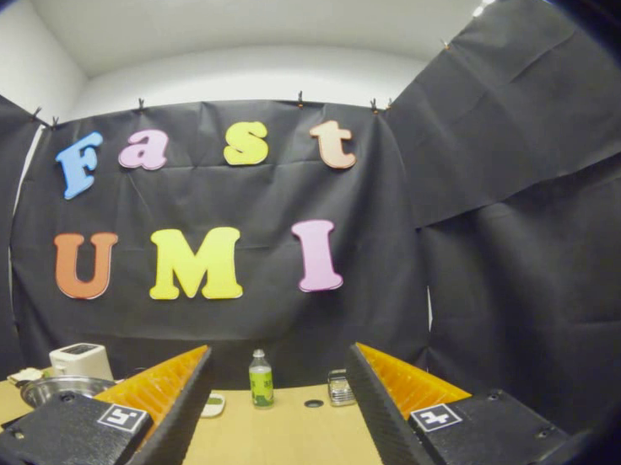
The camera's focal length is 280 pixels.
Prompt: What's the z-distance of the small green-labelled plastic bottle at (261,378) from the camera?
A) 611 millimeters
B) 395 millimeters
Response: A) 611 millimeters

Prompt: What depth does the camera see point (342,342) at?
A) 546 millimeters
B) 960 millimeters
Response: B) 960 millimeters

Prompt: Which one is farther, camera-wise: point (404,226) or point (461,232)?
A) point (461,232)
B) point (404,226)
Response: B) point (404,226)

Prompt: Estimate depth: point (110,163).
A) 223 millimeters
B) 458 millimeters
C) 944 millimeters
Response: C) 944 millimeters

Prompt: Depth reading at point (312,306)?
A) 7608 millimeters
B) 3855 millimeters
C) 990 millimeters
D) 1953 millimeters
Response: C) 990 millimeters

